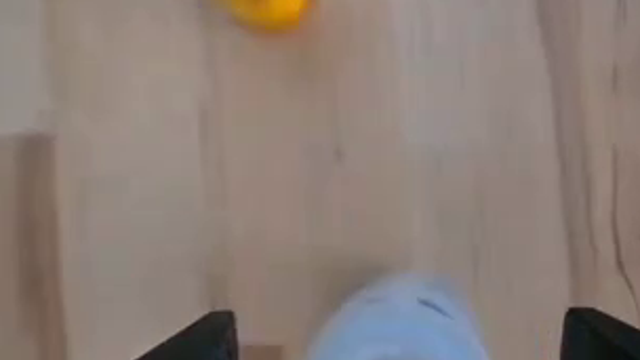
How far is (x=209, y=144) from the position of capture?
166 millimetres

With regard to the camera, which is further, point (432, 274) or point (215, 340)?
point (432, 274)

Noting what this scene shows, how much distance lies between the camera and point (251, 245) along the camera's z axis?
0.164 metres

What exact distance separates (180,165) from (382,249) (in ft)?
0.174

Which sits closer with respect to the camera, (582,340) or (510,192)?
(582,340)

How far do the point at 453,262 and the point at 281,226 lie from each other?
4.1 cm

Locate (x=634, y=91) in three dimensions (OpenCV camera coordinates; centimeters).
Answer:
(7.1, -2.0, 15.1)

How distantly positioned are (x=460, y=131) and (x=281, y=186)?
44mm

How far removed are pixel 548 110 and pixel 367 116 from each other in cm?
4.1

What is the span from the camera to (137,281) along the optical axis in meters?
0.168

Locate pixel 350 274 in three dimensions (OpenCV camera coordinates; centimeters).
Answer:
(0.7, 2.2, 16.0)

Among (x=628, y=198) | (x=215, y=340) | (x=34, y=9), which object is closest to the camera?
(x=215, y=340)

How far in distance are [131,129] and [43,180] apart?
26mm

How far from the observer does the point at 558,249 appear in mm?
153

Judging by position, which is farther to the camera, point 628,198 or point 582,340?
point 628,198

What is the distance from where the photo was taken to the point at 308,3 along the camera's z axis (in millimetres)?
163

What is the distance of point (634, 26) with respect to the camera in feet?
0.497

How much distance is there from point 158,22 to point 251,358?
8.5 centimetres

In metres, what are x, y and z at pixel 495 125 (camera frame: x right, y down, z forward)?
(0.040, -0.012, 0.156)

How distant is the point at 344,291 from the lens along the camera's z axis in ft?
0.525

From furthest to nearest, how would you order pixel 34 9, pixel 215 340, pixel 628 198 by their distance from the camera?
pixel 34 9 → pixel 628 198 → pixel 215 340

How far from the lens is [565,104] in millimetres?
153

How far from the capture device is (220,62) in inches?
6.56
